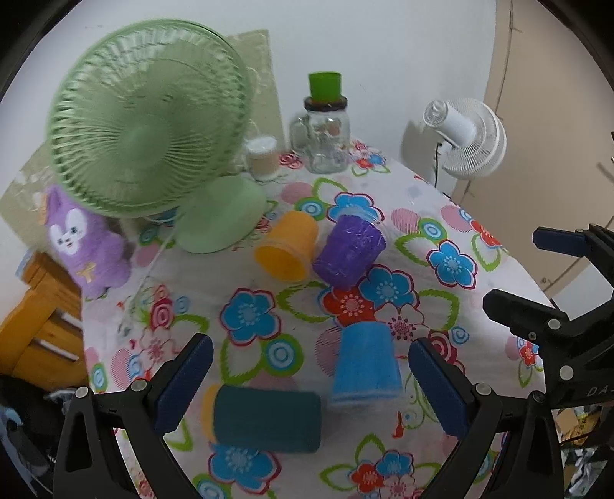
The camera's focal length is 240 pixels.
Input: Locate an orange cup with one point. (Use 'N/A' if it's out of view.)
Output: x=288, y=246
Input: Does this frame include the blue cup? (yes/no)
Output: yes
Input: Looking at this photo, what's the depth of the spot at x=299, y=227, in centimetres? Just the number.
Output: 27.8
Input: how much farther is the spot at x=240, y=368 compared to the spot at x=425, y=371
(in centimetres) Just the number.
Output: 15.9
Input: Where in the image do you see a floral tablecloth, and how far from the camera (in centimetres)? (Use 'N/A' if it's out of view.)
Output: x=441, y=238, 32.3 centimetres
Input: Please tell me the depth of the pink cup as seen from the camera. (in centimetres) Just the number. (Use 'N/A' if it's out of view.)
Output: N/A
